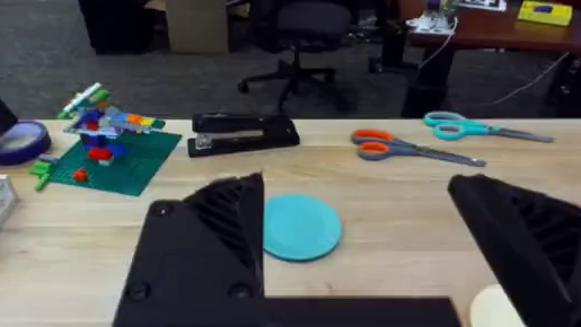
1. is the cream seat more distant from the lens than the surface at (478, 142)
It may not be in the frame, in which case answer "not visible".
not visible
